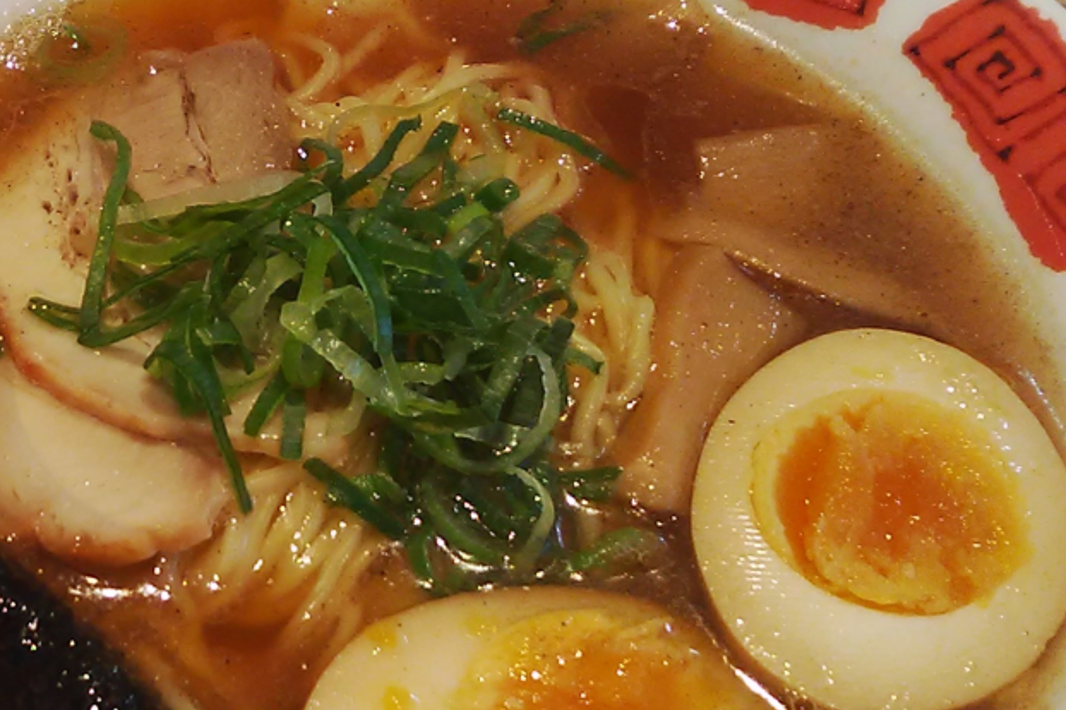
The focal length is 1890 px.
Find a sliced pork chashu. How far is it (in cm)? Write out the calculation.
Position in the image: (65, 196)
Opposite edges: (14, 361), (223, 45)
Size in pixels = sqrt((223 - 14)**2 + (361 - 45)**2) = 379 px
Real size ~ 4.7 cm
Distance from the camera = focal length * real size / size in pixels = 1890 * 4.7 / 379 = 23.4 cm
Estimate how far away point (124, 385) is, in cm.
22.3
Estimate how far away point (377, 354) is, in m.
0.22
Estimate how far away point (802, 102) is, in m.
0.27
